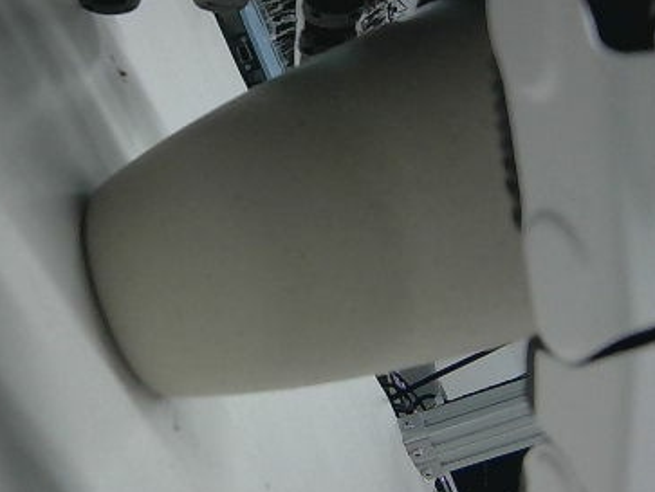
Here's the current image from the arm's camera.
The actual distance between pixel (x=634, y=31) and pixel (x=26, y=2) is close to 15.9 cm.
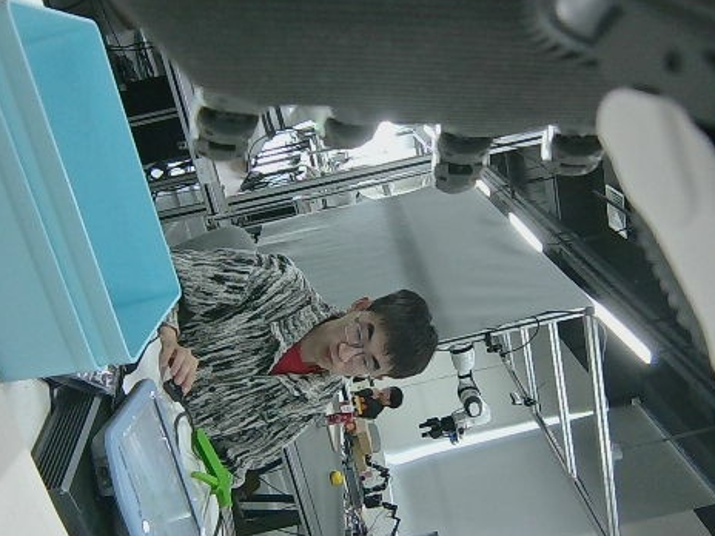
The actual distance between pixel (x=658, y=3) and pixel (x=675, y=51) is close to 0.9 cm.
